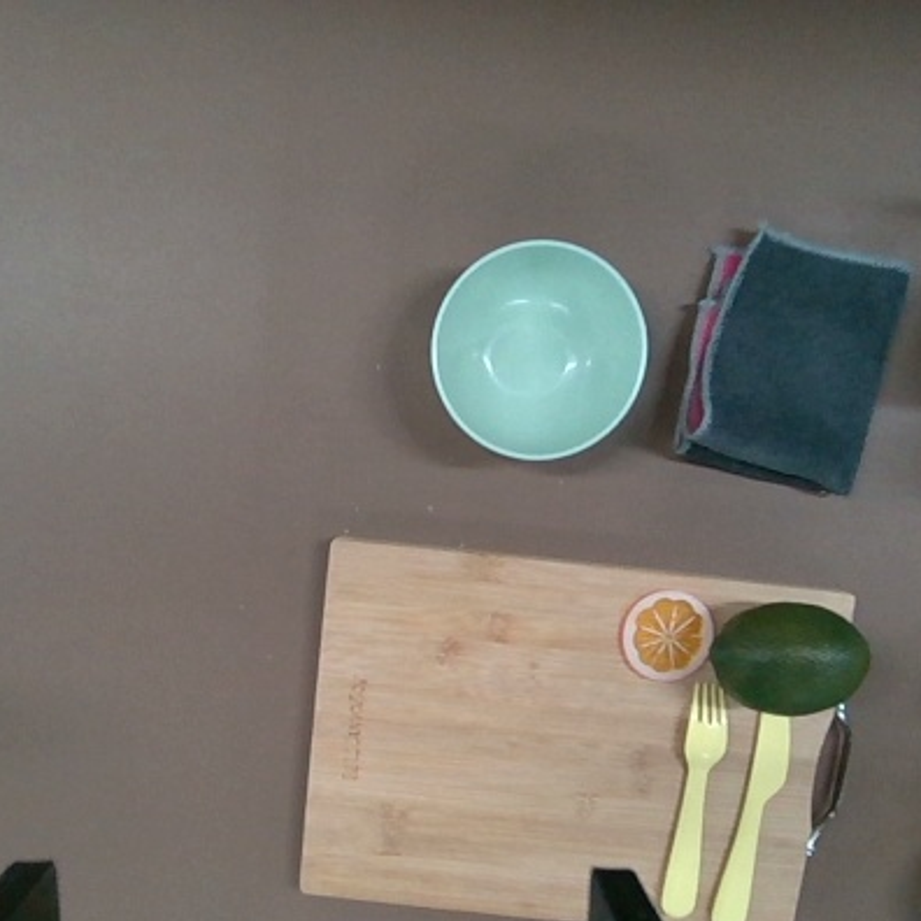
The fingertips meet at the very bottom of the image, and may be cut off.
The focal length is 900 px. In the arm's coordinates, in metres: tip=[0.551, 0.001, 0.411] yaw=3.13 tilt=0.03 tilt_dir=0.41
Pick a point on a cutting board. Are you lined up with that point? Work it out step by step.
Cutting board: at (491, 757)
Going straight down, the gripper lands at: (386, 575)
Offset right in the image ~ 0.065 m
Offset up in the image ~ -0.119 m
Image right, in the arm's axes = (cos(yaw), sin(yaw)) = (cos(3.13), sin(3.13)) = (-1.000, 0.012)
Image up, in the arm's axes = (-sin(yaw), cos(yaw)) = (-0.012, -1.000)
Move = offset right * image right + offset up * image up = 0.065 * (-1.000, 0.012) + (-0.119) * (-0.012, -1.000) = (-0.064, 0.120) m
New position = tip + move = (0.551, 0.001) + (-0.064, 0.120) = (0.487, 0.121) m
Length of the move = sqrt((-0.064)**2 + 0.120**2) = 0.136 m
Lined up (within 0.02 m)? 0.136 >= 0.02, so no
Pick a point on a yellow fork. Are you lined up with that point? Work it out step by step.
Yellow fork: at (708, 708)
Going straight down, the gripper lands at: (386, 575)
Offset right in the image ~ 0.200 m
Offset up in the image ~ -0.086 m
Image right, in the arm's axes = (cos(yaw), sin(yaw)) = (cos(3.13), sin(3.13)) = (-1.000, 0.012)
Image up, in the arm's axes = (-sin(yaw), cos(yaw)) = (-0.012, -1.000)
Move = offset right * image right + offset up * image up = 0.200 * (-1.000, 0.012) + (-0.086) * (-0.012, -1.000) = (-0.199, 0.088) m
New position = tip + move = (0.551, 0.001) + (-0.199, 0.088) = (0.352, 0.089) m
Length of the move = sqrt((-0.199)**2 + 0.088**2) = 0.218 m
Lined up (within 0.02 m)? 0.218 >= 0.02, so no
